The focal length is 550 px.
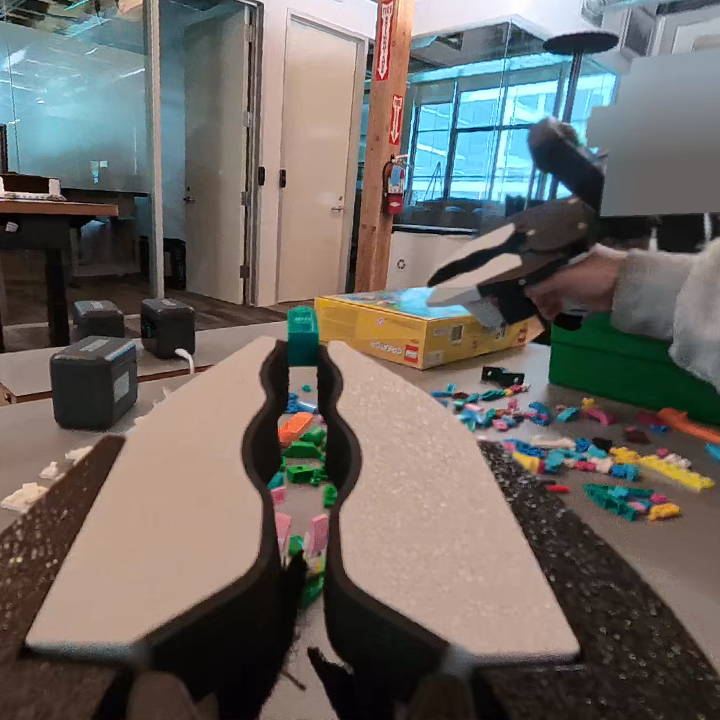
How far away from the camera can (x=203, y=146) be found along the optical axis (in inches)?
192.10

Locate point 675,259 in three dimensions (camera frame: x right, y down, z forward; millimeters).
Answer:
(246, -79, 486)

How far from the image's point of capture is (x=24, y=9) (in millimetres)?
3259

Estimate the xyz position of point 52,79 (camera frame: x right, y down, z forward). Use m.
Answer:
(-2.024, -1.808, 3.443)

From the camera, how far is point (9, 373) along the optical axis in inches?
20.56

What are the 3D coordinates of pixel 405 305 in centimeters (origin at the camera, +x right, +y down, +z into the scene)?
(4.9, -6.8, 72.9)

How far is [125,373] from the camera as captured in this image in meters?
0.438

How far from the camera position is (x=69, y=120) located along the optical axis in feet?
11.706

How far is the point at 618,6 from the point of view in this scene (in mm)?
5336

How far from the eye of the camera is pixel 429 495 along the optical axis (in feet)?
0.279

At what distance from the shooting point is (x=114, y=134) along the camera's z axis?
12.529 ft

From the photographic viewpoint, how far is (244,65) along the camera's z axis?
456.0 cm
